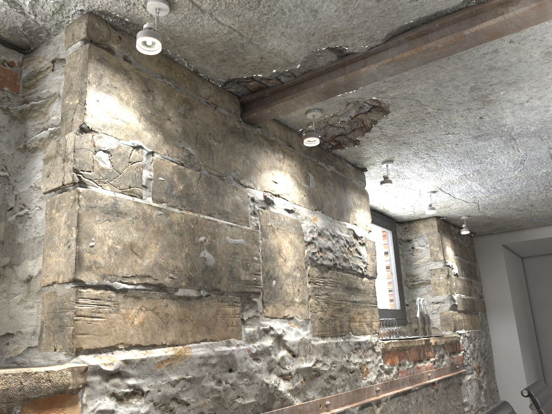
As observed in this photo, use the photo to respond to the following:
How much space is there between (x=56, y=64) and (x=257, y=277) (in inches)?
42.1

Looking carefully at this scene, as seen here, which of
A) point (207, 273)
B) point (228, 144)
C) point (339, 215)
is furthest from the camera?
point (339, 215)

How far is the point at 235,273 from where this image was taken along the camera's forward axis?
1842 mm

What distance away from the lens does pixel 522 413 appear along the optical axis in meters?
4.93

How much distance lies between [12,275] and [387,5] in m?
1.47

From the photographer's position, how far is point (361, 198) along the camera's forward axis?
119 inches

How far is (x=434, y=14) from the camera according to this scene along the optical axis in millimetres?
1678

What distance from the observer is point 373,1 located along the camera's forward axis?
1.55 metres

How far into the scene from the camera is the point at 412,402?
3039 millimetres

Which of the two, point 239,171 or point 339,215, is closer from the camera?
point 239,171

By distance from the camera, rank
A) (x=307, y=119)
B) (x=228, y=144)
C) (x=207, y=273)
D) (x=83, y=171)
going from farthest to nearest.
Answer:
(x=307, y=119) → (x=228, y=144) → (x=207, y=273) → (x=83, y=171)

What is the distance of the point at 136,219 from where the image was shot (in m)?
1.49

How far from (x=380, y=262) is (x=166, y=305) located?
9.34ft

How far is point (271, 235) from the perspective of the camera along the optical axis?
6.92 feet

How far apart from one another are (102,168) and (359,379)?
1768mm

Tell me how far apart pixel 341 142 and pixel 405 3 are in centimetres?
117

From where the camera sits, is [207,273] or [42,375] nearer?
[42,375]

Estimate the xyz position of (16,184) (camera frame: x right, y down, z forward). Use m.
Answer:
(-0.83, -0.07, 1.54)

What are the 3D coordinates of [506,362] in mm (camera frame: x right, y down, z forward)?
(2463, 1658, 5096)

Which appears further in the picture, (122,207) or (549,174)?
(549,174)

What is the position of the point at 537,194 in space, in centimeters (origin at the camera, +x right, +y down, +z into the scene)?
(213, -10, 390)

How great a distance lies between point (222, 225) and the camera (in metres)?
1.84

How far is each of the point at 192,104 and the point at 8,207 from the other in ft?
2.40
